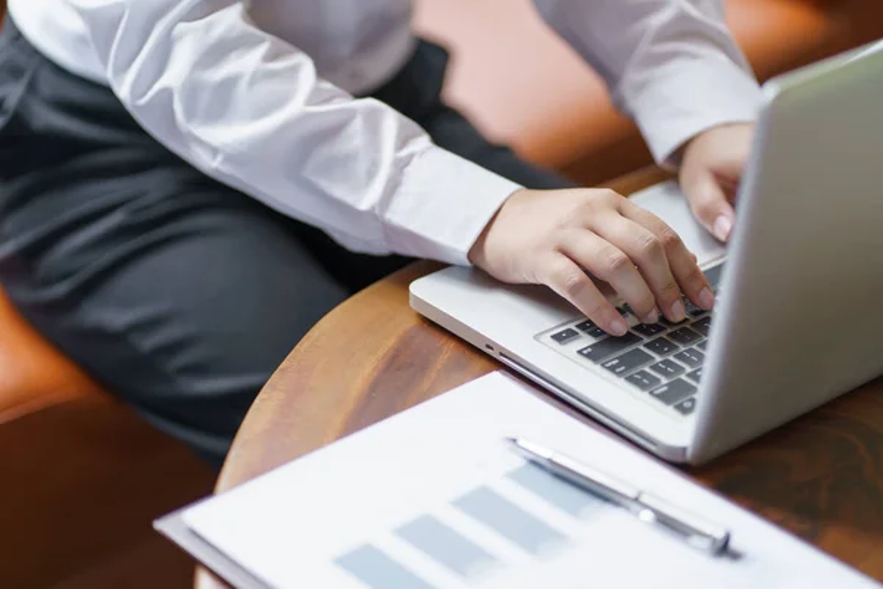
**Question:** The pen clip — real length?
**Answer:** 5.4cm

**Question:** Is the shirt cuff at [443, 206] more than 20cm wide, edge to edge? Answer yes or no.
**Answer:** No

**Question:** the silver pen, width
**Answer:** 1.2cm

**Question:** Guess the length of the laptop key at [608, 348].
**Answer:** 3.7cm

